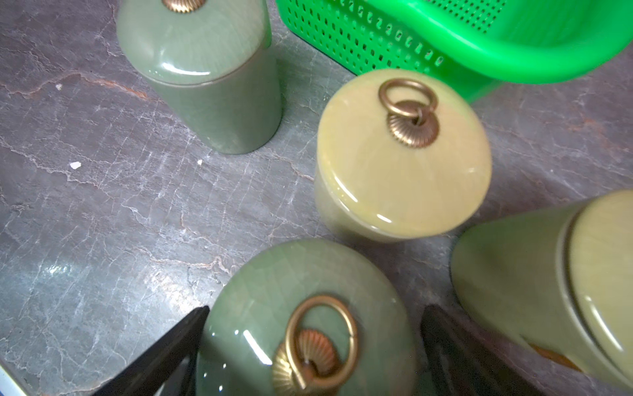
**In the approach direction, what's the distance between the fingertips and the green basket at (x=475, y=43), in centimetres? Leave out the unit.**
5.8

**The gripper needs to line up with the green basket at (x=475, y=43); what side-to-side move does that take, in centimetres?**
7.4 to the right

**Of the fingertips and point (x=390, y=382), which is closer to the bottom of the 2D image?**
point (x=390, y=382)

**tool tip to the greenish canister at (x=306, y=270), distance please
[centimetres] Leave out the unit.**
3.0

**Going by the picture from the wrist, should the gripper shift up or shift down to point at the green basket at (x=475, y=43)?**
up

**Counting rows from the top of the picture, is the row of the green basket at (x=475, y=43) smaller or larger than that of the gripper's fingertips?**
smaller

